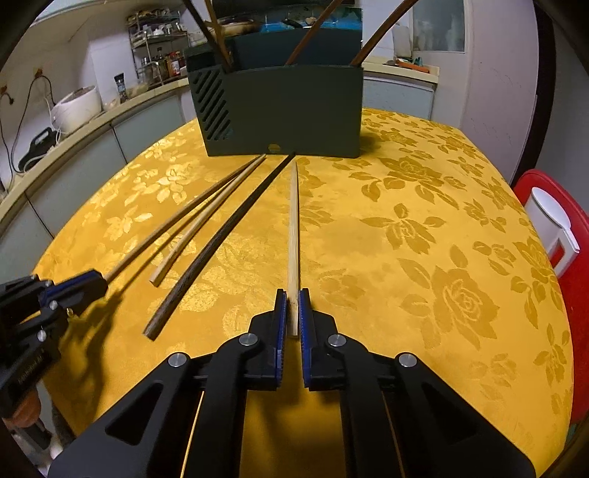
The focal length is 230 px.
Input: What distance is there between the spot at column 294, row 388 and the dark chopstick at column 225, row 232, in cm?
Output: 12.7
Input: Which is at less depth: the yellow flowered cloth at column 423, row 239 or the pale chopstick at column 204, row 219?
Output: yellow flowered cloth
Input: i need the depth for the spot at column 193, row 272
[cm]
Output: 15.0
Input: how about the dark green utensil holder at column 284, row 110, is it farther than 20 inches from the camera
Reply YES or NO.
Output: NO
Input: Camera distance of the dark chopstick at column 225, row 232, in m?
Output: 0.177
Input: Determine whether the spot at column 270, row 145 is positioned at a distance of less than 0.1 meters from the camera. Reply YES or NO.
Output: NO
